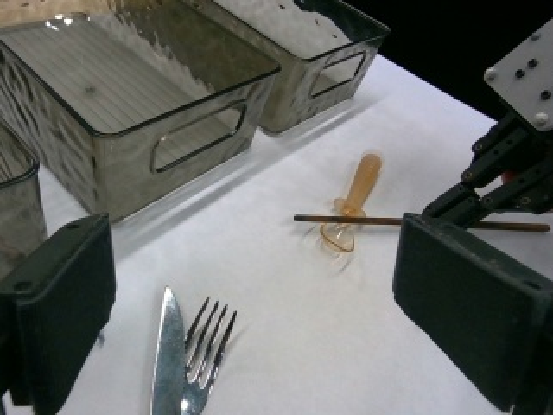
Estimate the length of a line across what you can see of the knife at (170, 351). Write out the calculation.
Actual span: about 1.4 cm
Edges: (156, 350), (183, 353)
Span in pixels = sqrt((183 - 156)^2 + (353 - 350)^2) = 27 px
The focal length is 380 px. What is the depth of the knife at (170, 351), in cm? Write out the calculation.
Depth = focal length * actual span / span in pixels = 380 * 1.4 / 27 = 19.7 cm
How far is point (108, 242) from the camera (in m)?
0.09
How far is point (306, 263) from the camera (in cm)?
25.8
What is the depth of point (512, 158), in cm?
26.5
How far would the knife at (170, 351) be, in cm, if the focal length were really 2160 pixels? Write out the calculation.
Depth = focal length * actual span / span in pixels = 2160 * 1.4 / 27 = 112.0 cm
